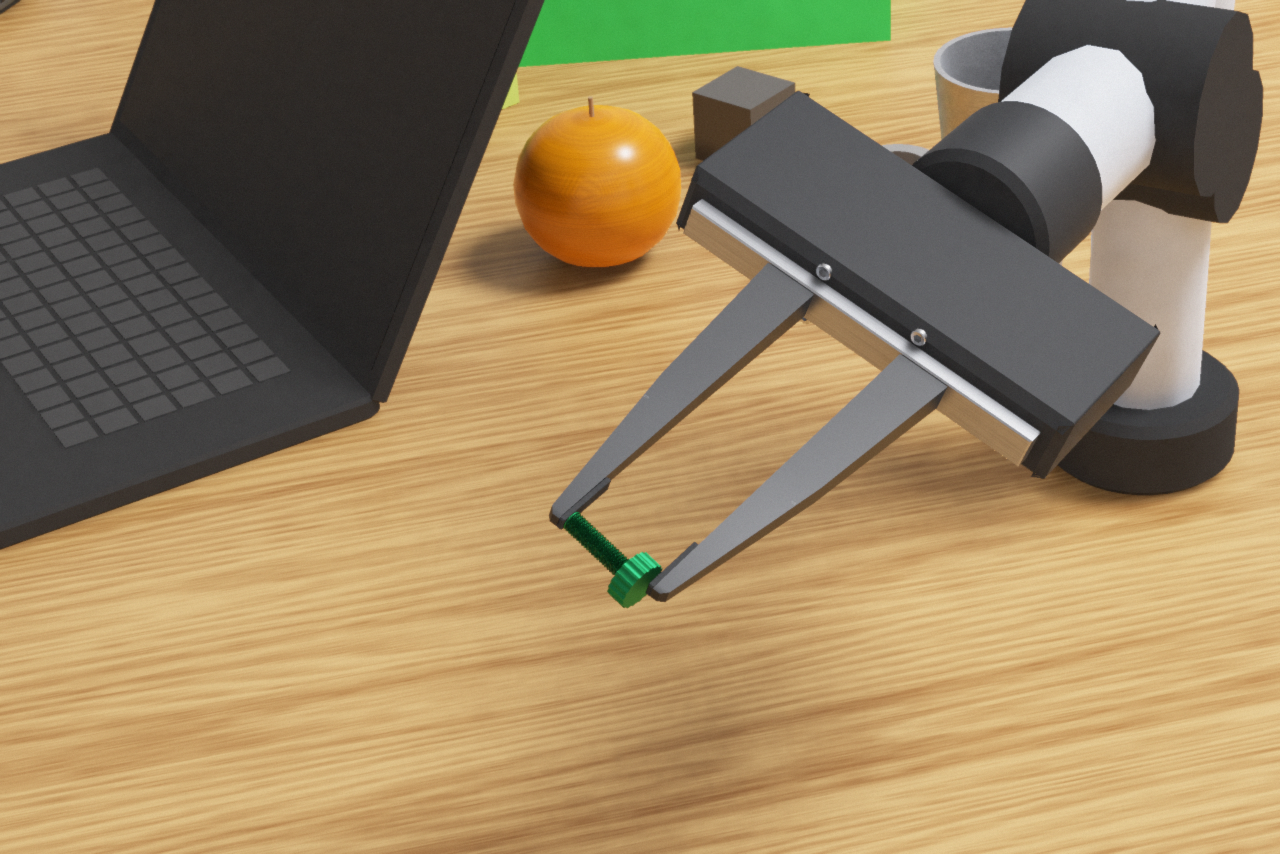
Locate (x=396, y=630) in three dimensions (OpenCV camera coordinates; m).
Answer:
(-0.099, 0.083, 0.988)

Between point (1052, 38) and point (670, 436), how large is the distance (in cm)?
34.3

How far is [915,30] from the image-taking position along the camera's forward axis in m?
1.45

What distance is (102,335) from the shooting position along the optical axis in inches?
46.39

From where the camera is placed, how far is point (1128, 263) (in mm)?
993

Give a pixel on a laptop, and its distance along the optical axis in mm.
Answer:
(236, 241), 1240 mm

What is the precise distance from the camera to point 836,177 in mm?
733

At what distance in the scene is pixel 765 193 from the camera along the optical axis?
0.72 m

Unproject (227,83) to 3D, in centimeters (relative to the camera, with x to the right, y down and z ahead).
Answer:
(-21.6, -18.0, 127.1)

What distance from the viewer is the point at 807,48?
143.9 cm

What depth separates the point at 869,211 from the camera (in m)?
0.73

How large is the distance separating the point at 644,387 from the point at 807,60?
366 mm

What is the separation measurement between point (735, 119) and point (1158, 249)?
360 mm

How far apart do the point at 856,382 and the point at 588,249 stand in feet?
0.52

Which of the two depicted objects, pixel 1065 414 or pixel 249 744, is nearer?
pixel 1065 414

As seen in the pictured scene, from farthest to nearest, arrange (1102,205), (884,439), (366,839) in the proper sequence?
(366,839)
(1102,205)
(884,439)

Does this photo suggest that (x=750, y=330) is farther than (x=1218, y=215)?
No

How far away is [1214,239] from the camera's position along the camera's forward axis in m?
1.22
